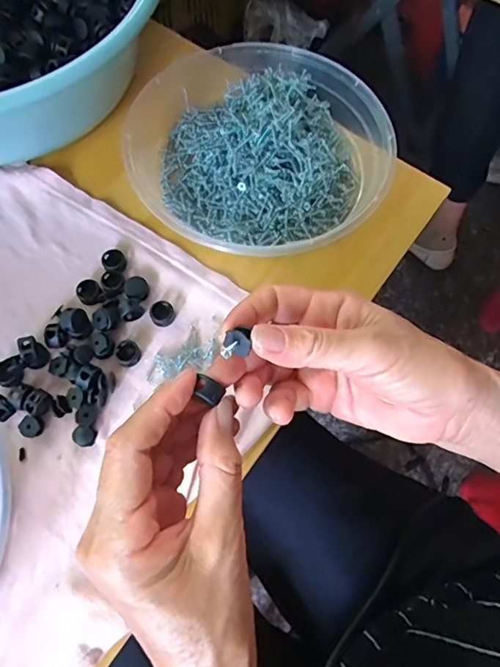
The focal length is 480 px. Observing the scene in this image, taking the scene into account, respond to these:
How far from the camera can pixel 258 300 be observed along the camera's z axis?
0.811ft

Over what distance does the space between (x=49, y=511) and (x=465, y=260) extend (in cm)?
103.5

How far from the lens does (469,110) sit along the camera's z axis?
797 millimetres

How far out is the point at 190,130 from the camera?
0.41 m

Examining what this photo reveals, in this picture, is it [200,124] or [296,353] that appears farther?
[200,124]

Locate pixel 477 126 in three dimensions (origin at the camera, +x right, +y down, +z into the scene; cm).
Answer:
(39.0, -35.5, 81.8)

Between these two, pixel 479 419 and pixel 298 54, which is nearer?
pixel 479 419

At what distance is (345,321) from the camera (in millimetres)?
248

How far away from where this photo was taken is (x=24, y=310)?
13.49 inches

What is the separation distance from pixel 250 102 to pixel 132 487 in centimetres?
32.4

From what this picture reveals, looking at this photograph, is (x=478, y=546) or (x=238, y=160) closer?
(x=238, y=160)

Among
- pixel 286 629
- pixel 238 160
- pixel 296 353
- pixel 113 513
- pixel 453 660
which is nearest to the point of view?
pixel 113 513

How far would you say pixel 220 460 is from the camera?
0.21 meters

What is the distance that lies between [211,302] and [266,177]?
106 mm

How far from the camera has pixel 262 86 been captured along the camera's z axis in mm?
401

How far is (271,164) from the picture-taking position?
1.207 feet

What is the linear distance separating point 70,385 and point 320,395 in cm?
16.9

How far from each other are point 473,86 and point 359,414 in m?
0.71

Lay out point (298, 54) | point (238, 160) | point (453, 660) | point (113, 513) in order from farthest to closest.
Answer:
point (298, 54)
point (238, 160)
point (453, 660)
point (113, 513)

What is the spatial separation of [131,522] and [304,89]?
14.71 inches

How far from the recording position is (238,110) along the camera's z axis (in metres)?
0.39

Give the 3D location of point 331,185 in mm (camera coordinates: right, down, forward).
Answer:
(64, -117, 377)

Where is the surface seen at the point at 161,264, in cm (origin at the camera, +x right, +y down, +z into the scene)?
(-6.7, -5.2, 36.0)
